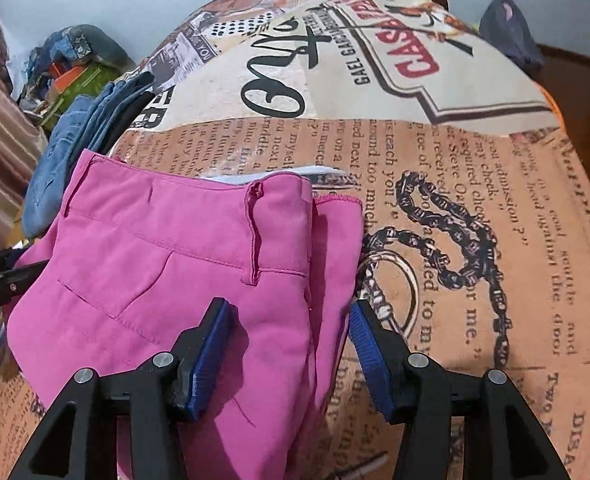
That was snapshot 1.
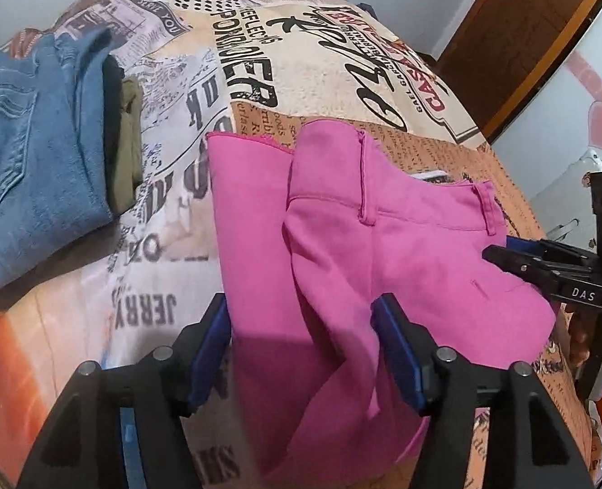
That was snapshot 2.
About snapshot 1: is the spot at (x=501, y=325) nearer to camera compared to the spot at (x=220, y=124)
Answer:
yes
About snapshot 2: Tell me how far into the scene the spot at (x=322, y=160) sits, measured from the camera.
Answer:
The spot at (x=322, y=160) appears at a camera distance of 129 millimetres.
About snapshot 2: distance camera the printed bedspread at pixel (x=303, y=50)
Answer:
From where the picture was taken, the printed bedspread at pixel (x=303, y=50) is about 227 millimetres away.
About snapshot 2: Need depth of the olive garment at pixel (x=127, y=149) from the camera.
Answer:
Relative to the camera, the olive garment at pixel (x=127, y=149) sits at a depth of 177 millimetres.
